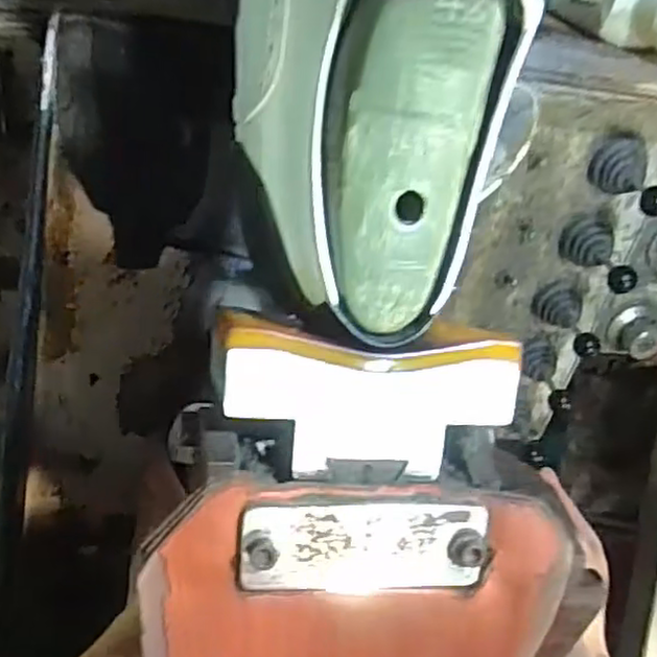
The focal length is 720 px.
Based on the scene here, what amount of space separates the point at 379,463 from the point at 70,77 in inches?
11.27

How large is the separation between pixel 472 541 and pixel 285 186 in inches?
5.24

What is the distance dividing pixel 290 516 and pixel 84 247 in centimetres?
30.3

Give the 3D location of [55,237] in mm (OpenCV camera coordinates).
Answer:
(-173, -56, 456)

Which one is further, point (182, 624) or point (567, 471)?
point (567, 471)

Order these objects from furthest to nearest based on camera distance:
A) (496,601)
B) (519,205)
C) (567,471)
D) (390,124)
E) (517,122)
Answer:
1. (567,471)
2. (519,205)
3. (517,122)
4. (496,601)
5. (390,124)

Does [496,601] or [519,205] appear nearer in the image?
[496,601]

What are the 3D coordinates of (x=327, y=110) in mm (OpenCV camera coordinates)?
(-1, -62, 224)

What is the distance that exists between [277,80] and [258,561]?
15.2 cm

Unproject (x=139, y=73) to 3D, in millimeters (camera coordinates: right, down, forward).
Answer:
(-105, -136, 413)

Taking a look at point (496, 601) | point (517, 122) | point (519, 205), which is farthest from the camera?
point (519, 205)

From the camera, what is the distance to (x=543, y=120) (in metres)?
0.575

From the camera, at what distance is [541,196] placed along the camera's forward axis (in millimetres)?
613

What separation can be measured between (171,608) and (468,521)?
0.340ft

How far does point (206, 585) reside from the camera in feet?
0.733

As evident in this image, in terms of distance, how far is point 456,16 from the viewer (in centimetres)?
20.0

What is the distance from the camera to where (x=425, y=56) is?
0.206 m

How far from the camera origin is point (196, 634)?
0.224 metres

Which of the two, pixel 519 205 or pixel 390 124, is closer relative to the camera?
pixel 390 124

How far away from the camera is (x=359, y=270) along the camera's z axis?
0.741 feet

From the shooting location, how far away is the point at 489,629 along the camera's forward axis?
9.78 inches

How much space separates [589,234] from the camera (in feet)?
1.977

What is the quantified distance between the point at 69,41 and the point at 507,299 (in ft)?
1.362
